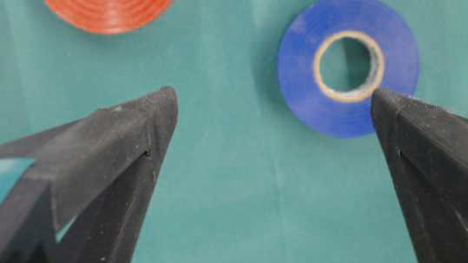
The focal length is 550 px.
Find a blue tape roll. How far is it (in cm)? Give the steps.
Pixel: (339, 114)
Edge pixels: (295, 113), (397, 14)
Apparent size = √((397 - 295)² + (113 - 14)²) = 142 px
Real size ≈ 7.3 cm
Depth = focal length × real size / apparent size = 550 × 7.3 / 142 = 28.3 cm
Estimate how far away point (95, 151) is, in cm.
10.9
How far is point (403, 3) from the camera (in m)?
0.302
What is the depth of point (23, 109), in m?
0.298
